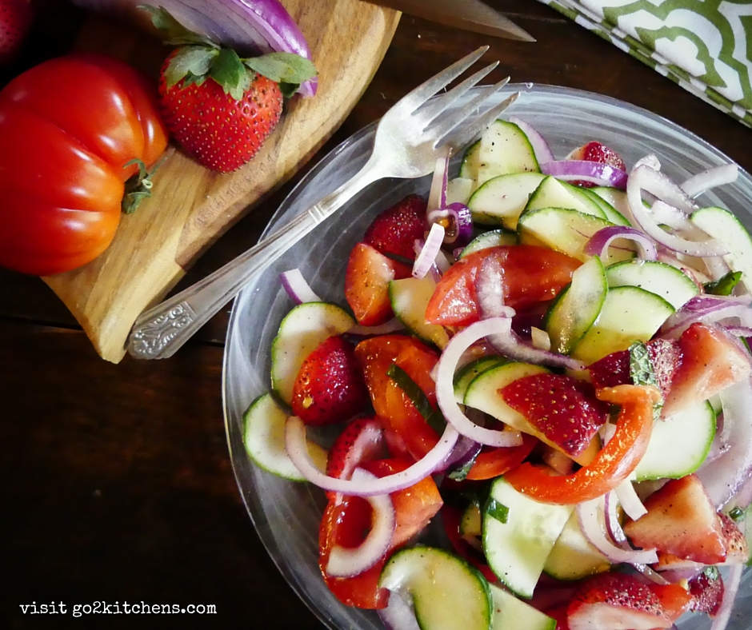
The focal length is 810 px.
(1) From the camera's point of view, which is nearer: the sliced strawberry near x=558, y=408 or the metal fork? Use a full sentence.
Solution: The sliced strawberry near x=558, y=408 and the metal fork differ in depth, and the closer of them is the sliced strawberry.
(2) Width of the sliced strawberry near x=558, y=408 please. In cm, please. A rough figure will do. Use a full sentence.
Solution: A gripper closing on the sliced strawberry near x=558, y=408 needs an opening of about 2 centimeters.
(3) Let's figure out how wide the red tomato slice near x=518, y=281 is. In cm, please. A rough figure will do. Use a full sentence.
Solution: The width across the red tomato slice near x=518, y=281 works out to 2 centimeters.
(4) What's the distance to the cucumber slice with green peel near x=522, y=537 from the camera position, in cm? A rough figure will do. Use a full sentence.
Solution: In camera coordinates, the cucumber slice with green peel near x=522, y=537 has a depth of 30 centimeters.
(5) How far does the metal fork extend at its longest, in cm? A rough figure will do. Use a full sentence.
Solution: A ruler laid along the metal fork would read about 19 centimeters.
